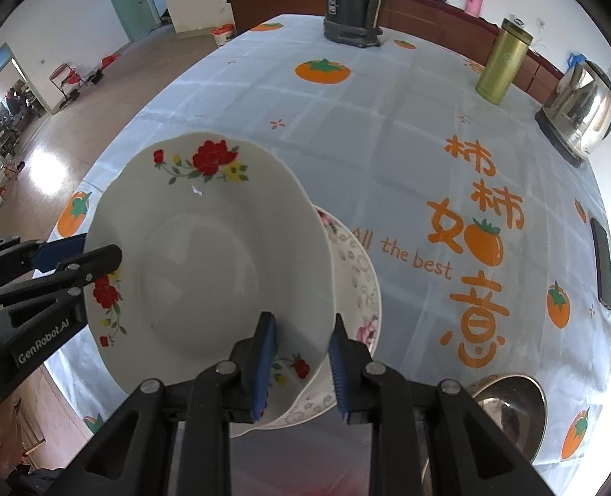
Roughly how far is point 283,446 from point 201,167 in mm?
212

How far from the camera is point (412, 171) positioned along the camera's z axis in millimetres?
252

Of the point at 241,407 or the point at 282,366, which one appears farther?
the point at 282,366

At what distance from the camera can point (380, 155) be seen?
261 millimetres

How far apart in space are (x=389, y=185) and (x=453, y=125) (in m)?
0.175

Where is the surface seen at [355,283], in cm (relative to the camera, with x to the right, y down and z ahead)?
(3.7, 2.6, 18.3)

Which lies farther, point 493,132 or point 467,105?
point 467,105

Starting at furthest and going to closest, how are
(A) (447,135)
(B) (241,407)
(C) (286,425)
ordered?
(A) (447,135) → (C) (286,425) → (B) (241,407)

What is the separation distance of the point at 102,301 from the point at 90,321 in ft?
0.056

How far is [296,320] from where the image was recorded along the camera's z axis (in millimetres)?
117

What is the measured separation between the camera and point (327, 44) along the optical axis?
0.389m

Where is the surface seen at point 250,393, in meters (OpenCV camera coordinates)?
(-0.017, 0.045, 0.067)

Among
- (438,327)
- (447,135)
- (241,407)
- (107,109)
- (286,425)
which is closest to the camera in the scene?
(241,407)

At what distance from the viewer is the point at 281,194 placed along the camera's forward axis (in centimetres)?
11.6

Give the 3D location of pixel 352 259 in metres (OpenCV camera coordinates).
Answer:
(0.035, 0.008, 0.184)

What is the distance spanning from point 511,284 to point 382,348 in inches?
6.40

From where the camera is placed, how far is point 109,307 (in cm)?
12.7

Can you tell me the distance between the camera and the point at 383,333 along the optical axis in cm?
19.0

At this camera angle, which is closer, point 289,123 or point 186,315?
point 186,315

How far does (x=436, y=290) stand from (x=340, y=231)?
0.105 m

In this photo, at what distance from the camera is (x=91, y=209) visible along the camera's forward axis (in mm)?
259

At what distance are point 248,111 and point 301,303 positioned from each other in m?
0.290

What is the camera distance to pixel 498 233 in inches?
8.68
